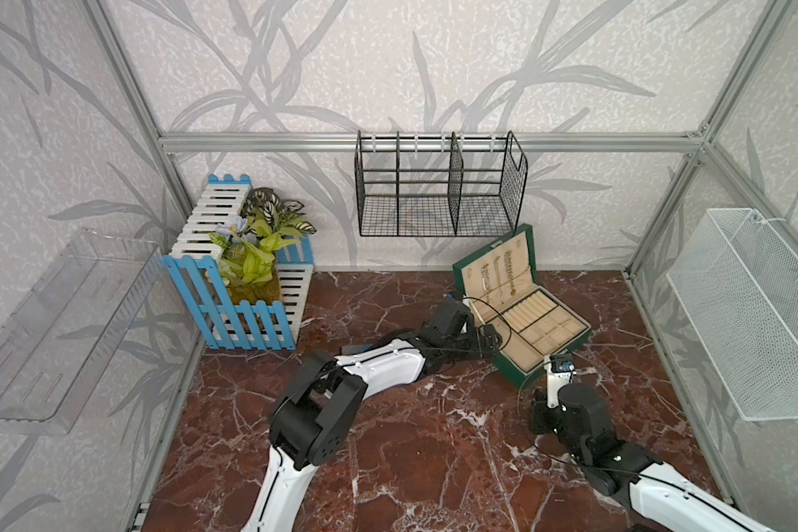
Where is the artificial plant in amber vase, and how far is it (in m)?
(250, 247), 0.899 m
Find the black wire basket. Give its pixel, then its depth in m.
(408, 185), 1.078 m
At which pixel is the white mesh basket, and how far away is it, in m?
(785, 351), 0.635 m
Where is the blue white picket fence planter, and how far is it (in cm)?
(194, 267), 86.7 cm
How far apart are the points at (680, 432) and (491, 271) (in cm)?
52.8
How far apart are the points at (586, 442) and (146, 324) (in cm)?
90.3
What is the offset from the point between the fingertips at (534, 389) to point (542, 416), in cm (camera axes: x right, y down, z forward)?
-1.5, 2.9, -9.9
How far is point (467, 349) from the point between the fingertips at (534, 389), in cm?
15.2
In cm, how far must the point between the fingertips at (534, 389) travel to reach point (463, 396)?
18.0
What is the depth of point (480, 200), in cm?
112.3
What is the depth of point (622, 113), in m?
0.940
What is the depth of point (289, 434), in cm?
56.5
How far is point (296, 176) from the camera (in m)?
1.050
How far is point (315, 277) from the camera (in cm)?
121.4
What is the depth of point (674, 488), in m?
0.547
